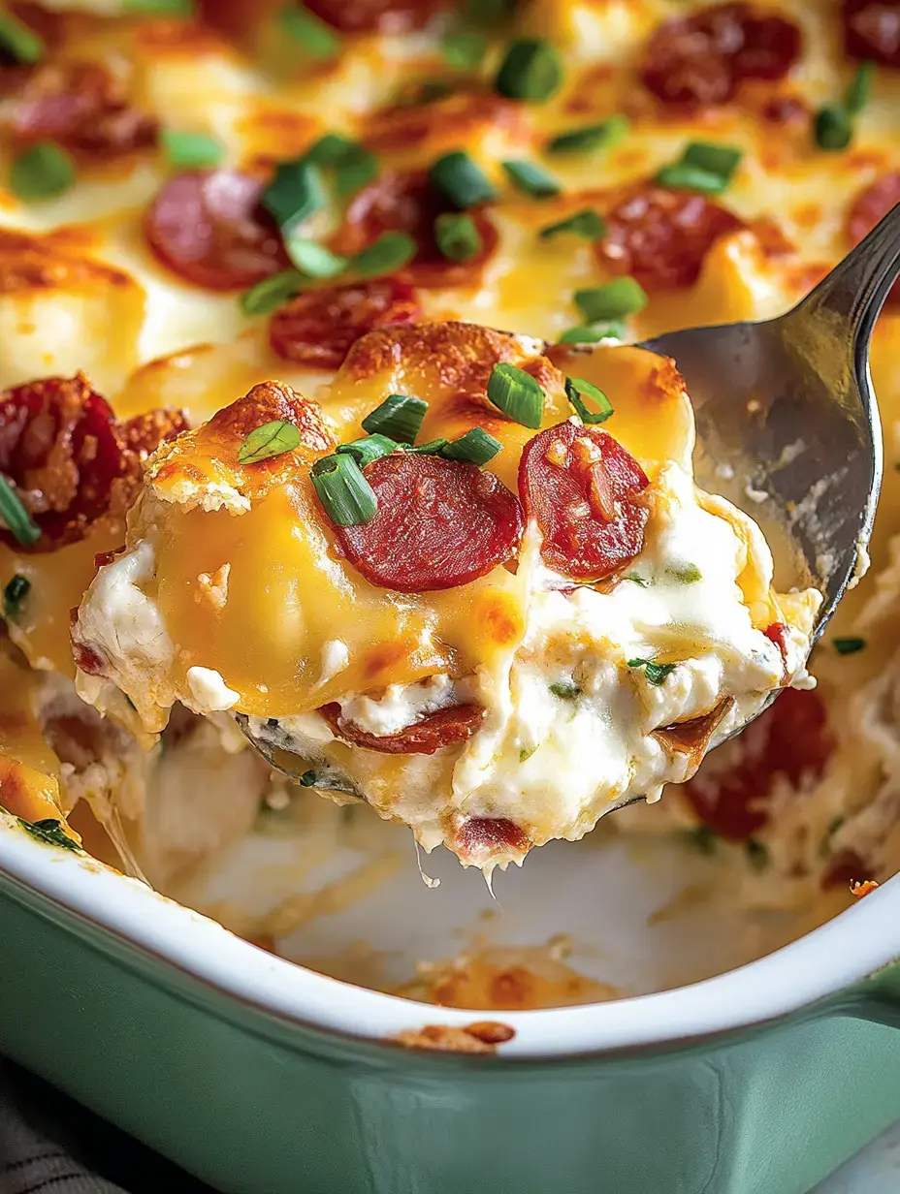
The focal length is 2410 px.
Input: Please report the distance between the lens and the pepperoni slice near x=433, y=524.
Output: 14.8 inches.
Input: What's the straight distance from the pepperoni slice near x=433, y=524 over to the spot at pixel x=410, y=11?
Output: 7.4 inches.
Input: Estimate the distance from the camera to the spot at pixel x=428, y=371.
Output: 15.9 inches.
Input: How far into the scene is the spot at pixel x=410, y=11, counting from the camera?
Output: 20.5 inches.
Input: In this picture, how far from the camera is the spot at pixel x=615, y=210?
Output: 18.5 inches.
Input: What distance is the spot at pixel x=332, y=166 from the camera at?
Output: 19.1 inches.
